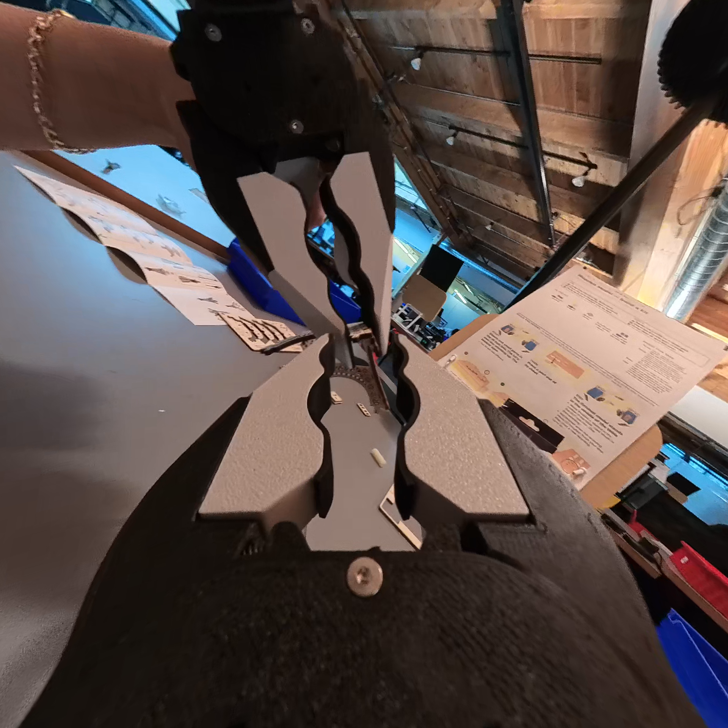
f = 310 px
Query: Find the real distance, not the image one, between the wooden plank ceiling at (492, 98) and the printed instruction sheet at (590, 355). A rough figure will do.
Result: 4.63 m.
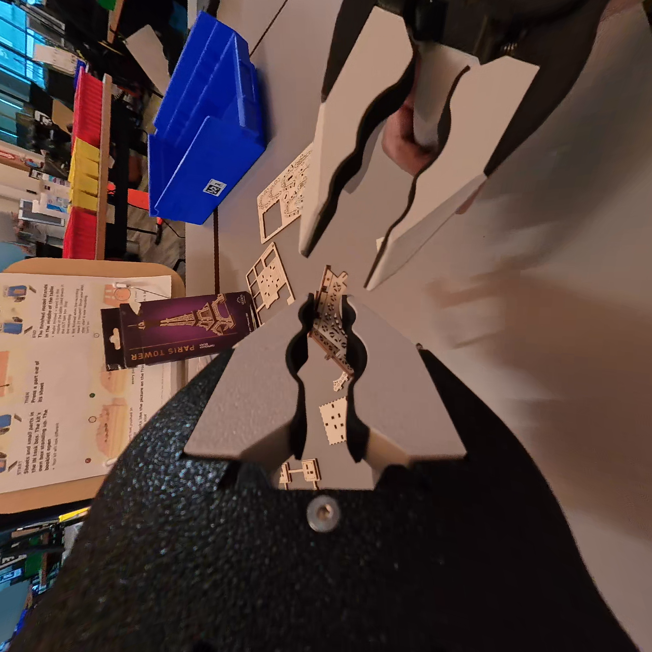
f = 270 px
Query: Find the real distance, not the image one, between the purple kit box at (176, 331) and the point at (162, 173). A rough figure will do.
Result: 0.42 m.
